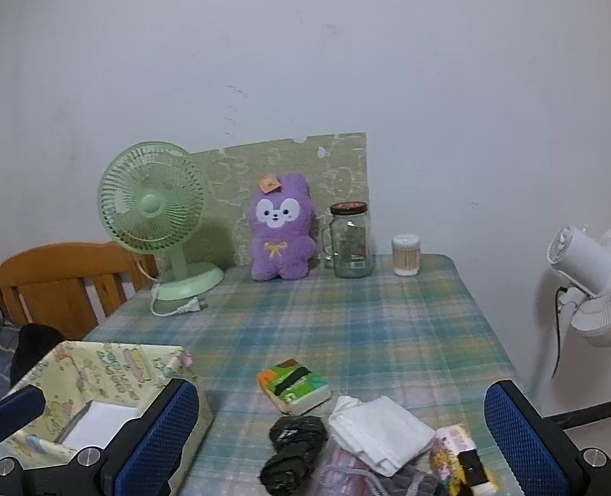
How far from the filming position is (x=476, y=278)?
0.751 meters

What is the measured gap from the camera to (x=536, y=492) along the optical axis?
0.056 m

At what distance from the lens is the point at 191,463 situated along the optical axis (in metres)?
0.280

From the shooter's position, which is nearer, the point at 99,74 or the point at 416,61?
the point at 416,61

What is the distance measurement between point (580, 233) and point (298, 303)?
0.571 meters

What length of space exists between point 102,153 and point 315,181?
0.577m

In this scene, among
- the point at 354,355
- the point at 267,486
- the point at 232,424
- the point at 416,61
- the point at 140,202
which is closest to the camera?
the point at 267,486

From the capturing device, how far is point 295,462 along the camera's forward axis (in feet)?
0.727

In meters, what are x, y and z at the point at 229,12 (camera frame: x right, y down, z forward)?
(-0.187, -0.542, 0.646)

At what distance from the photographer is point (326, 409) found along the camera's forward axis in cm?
33.8

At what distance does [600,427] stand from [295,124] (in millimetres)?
1454

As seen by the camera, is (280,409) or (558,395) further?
(558,395)

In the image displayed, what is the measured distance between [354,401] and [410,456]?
0.213 feet

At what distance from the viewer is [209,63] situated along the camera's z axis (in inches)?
27.17

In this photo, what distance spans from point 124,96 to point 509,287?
3.530 feet

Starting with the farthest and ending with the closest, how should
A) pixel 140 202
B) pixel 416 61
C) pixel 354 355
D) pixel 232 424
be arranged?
pixel 416 61 > pixel 140 202 > pixel 354 355 > pixel 232 424

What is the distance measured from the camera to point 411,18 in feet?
1.974

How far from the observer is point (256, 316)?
565mm

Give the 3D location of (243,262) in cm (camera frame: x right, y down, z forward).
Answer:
(-15.0, 3.4, 82.4)

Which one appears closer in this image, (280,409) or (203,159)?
(280,409)

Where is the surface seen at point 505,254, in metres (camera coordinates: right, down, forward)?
(0.468, 0.007, 0.722)

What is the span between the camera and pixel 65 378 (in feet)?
1.072

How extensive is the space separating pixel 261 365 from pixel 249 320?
0.134 metres
